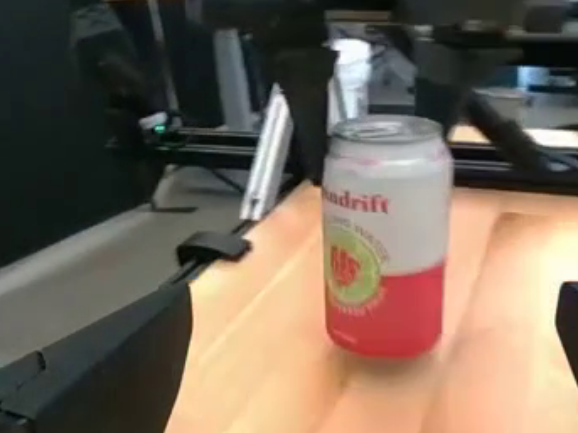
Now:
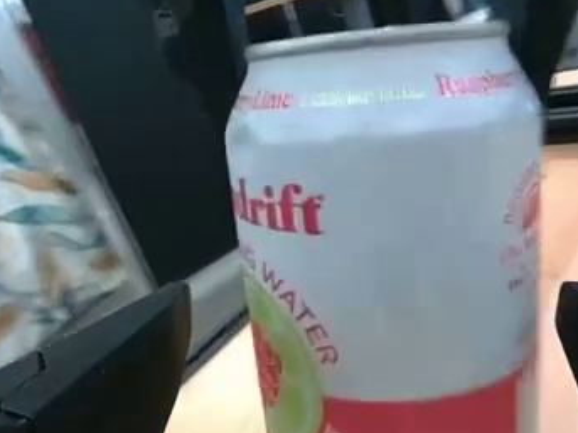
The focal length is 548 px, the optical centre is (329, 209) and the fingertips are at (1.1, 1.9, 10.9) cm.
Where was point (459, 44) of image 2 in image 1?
[427, 141]
